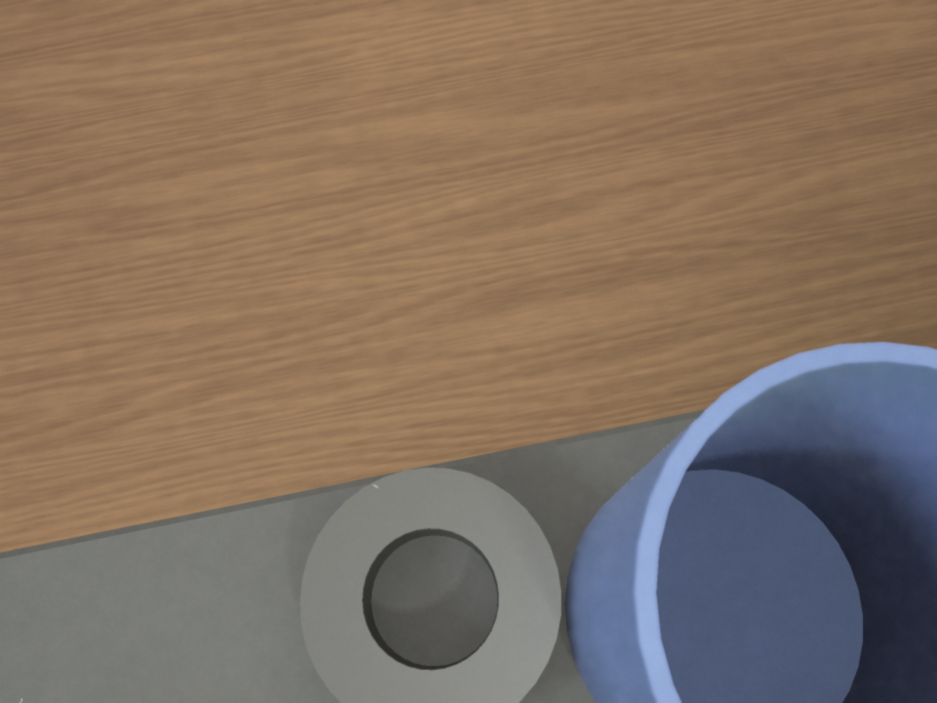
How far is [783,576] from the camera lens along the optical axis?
0.227 m

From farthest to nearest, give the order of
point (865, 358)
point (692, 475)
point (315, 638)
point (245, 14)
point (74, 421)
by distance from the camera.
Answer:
point (245, 14) > point (74, 421) > point (692, 475) > point (315, 638) > point (865, 358)

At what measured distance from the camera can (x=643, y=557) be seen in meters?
0.129

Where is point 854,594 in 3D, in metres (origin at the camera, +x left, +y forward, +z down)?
(-0.096, 0.226, 0.060)

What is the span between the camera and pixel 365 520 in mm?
217

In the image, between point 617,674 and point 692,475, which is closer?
point 617,674

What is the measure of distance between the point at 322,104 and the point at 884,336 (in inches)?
29.20

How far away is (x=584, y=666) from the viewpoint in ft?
0.677

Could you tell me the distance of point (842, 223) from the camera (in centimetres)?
110.4

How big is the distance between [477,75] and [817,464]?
1.038 m

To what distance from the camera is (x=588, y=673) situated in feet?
0.668

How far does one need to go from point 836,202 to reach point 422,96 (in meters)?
0.532

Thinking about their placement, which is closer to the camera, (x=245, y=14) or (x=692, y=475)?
(x=692, y=475)

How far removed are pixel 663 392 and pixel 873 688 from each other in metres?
0.849

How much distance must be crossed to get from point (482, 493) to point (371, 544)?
29mm

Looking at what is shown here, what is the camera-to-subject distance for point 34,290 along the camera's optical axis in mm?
1090

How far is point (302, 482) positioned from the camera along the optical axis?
1021 millimetres

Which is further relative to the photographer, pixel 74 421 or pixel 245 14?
pixel 245 14

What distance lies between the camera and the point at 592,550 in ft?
0.619

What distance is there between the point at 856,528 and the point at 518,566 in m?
0.081

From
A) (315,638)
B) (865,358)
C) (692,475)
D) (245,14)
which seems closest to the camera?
(865,358)

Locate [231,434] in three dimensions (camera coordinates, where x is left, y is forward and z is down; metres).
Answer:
(0.270, 1.037, 0.095)

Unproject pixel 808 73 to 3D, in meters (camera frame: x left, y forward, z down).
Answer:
(-0.436, 1.163, -0.356)
